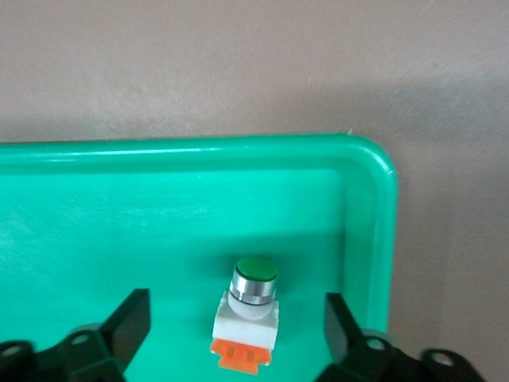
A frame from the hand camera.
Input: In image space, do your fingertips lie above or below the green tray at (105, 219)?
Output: below
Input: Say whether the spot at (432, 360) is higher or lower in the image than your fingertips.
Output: lower
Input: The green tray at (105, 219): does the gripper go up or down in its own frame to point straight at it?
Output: up
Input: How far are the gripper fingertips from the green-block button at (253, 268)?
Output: 3 cm
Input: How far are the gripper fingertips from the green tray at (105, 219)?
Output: 11 cm
